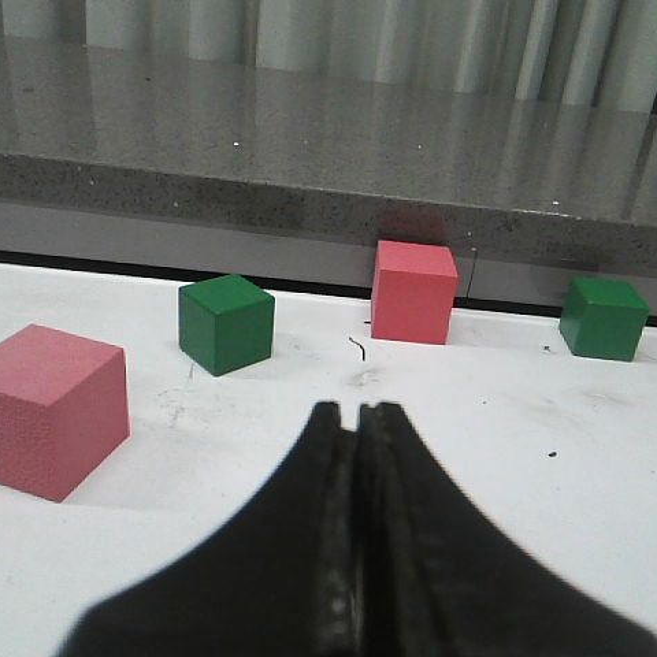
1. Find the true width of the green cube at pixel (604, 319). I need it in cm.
6.5 cm.
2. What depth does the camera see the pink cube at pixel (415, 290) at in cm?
50.8 cm.
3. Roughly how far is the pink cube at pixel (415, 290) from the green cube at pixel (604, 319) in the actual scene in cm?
15.0 cm.
